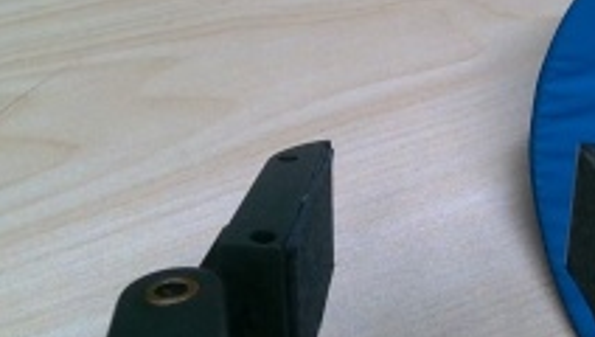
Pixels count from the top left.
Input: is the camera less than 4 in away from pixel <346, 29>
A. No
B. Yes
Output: A
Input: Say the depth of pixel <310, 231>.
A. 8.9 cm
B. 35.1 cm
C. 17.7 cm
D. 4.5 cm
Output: A
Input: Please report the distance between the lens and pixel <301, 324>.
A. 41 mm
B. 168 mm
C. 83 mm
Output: C
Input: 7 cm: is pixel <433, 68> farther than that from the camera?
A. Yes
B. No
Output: A
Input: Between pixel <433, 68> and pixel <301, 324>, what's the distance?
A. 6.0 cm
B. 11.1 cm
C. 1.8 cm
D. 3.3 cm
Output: B
